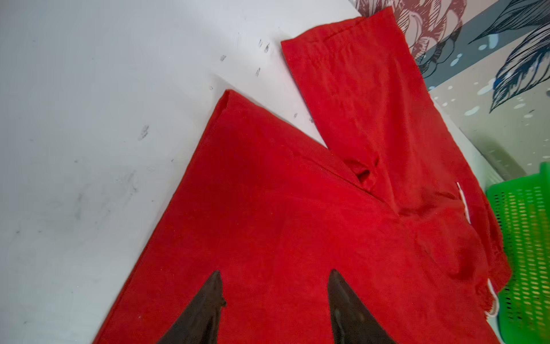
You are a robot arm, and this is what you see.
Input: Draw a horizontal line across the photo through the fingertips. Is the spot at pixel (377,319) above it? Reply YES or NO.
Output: NO
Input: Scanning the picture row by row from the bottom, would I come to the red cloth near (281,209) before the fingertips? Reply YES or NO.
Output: NO
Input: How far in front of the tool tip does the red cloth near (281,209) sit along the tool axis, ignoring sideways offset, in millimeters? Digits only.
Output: 93
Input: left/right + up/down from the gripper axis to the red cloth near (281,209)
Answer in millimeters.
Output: right 10 / down 33
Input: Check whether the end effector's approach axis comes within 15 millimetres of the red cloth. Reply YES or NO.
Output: NO
